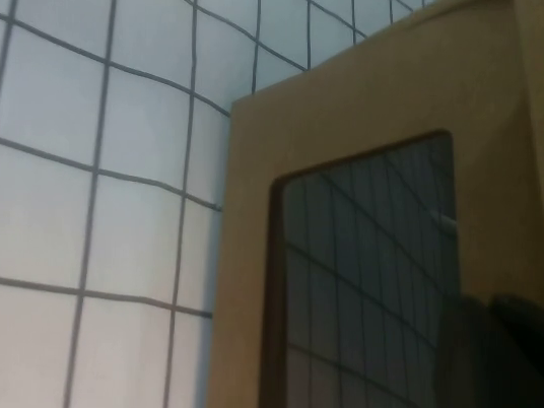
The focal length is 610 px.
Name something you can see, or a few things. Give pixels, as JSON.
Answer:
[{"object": "window", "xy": [360, 309]}]

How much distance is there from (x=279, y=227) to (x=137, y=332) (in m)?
0.069

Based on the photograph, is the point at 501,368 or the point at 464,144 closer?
the point at 501,368

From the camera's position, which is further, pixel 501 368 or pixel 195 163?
pixel 195 163

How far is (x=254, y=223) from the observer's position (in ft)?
0.818

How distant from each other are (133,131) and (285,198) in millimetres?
72

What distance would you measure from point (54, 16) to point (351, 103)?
12.5 cm

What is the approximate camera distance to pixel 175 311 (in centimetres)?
25.0

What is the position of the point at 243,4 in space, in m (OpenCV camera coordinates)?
(-0.015, -0.101, 0.316)

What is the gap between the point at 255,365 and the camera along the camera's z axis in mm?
229

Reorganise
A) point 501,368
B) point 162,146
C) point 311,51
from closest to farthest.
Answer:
point 501,368
point 162,146
point 311,51

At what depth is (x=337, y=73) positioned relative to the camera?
0.234 meters

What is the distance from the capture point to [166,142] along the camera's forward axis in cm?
26.7

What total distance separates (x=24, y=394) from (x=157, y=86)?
13.9 cm

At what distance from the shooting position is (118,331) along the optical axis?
0.230 metres

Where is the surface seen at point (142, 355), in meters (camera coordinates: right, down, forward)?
(-0.050, 0.059, 0.234)

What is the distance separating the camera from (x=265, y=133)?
0.259 meters

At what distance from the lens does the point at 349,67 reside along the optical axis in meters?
0.230
